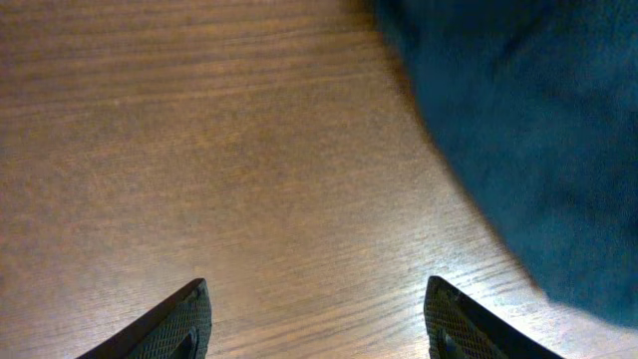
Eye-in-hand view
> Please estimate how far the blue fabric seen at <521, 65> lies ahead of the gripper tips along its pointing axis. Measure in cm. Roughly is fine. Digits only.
12
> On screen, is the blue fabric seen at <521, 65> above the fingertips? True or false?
true
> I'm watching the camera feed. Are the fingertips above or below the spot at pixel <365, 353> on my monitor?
above
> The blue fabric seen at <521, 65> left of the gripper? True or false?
false
